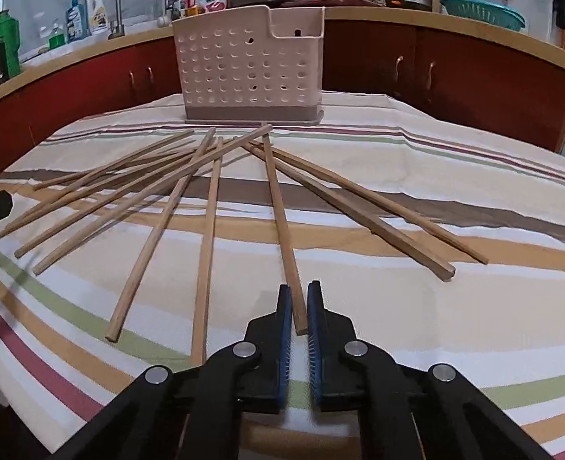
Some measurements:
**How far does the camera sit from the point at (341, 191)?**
It's about 20.4cm away.

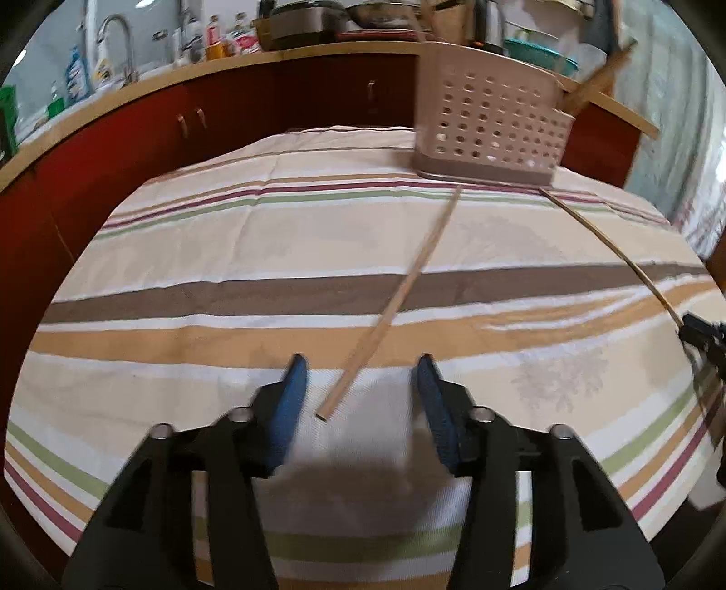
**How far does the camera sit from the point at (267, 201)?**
It's about 23.3cm away.

